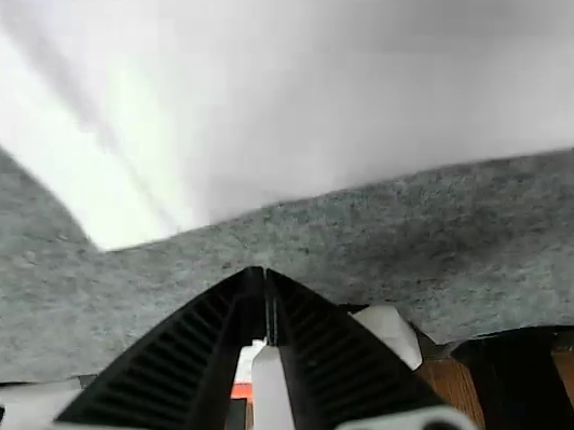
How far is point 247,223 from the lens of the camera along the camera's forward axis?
0.533 ft

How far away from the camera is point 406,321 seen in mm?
232

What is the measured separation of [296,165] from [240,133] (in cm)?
2.1

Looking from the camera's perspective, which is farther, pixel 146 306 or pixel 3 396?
pixel 3 396

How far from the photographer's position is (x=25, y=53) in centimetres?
10.2

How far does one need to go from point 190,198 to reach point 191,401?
0.238 feet

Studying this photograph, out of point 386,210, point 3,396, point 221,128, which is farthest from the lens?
point 3,396

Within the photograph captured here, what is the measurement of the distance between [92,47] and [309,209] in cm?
8.2

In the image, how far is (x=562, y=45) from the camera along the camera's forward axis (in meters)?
0.120

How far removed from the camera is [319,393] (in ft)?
0.285

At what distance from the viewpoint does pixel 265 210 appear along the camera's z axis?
158 millimetres

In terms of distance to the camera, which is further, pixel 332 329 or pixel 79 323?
pixel 79 323

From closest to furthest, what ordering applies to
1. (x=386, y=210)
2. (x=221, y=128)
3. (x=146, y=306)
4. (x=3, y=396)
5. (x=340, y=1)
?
(x=340, y=1) → (x=221, y=128) → (x=386, y=210) → (x=146, y=306) → (x=3, y=396)

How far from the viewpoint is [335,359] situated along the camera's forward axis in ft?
0.311

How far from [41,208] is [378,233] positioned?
11.0 cm

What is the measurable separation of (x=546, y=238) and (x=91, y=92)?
17.1 centimetres

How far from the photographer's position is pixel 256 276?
0.129 metres

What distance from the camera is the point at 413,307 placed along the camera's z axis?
0.225m

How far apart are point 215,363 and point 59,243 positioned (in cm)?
8.9

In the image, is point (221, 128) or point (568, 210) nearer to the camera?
point (221, 128)

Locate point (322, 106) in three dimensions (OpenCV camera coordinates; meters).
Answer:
(0.009, -0.028, 0.125)

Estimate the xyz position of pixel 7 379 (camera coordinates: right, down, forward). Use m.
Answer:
(-0.139, 0.082, 0.244)

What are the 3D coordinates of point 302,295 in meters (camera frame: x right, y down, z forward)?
(0.004, 0.019, 0.117)
